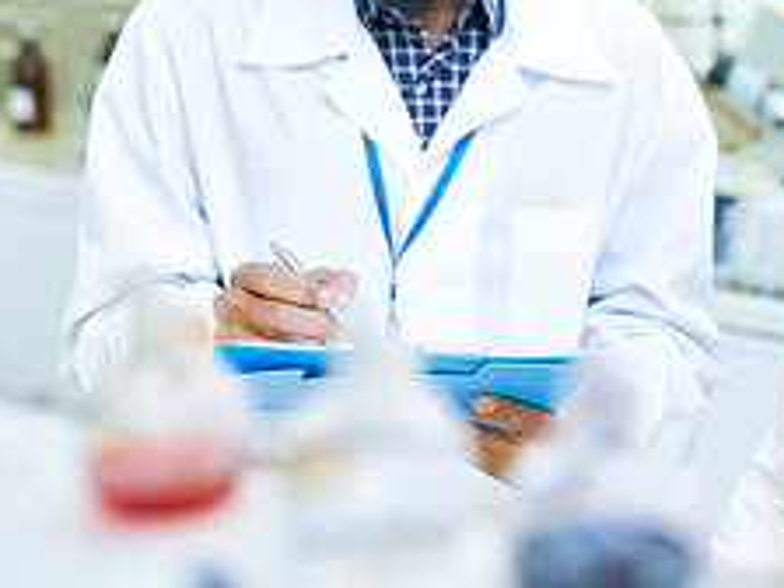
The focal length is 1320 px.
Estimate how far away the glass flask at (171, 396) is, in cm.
56.6
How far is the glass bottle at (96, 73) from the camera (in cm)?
355.3
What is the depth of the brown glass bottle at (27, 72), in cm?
356.4
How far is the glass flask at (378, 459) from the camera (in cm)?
54.8
